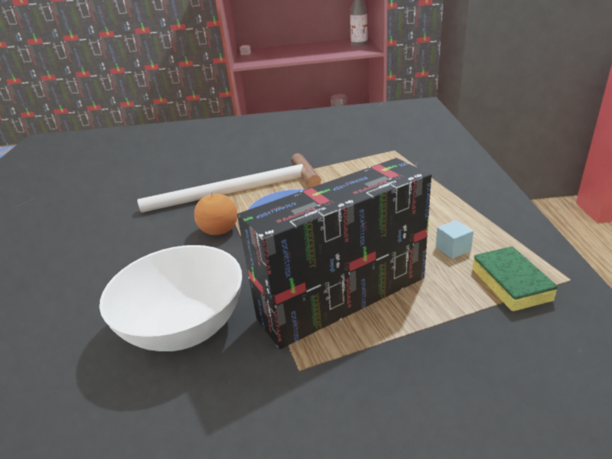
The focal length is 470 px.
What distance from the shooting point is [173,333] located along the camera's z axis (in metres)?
0.502

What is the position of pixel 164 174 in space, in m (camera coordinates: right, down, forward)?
(-0.301, -0.118, 1.001)

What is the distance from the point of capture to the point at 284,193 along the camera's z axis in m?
0.849

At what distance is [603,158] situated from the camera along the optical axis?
5.689 ft

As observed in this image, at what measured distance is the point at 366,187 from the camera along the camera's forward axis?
542 mm

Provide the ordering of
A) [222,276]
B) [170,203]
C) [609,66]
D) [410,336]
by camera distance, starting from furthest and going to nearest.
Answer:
1. [609,66]
2. [170,203]
3. [222,276]
4. [410,336]

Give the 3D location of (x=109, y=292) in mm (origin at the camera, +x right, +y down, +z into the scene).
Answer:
(-240, 77, 579)

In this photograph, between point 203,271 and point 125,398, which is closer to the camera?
point 125,398

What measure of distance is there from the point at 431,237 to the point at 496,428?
12.78 inches

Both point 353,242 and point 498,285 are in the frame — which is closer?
point 353,242

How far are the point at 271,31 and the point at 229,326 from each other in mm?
1620

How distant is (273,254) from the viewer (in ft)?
1.593

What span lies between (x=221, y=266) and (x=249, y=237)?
13.9 centimetres

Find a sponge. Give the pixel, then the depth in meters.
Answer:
(514, 278), 0.589 meters

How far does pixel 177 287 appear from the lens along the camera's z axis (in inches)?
25.36

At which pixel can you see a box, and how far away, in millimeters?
(336, 248), 529 millimeters

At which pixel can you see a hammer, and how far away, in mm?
[234, 185], 884 mm

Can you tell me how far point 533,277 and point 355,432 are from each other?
0.302 metres

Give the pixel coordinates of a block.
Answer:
(454,239)

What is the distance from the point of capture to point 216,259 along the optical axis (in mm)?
633

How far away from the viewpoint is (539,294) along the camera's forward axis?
0.572 meters
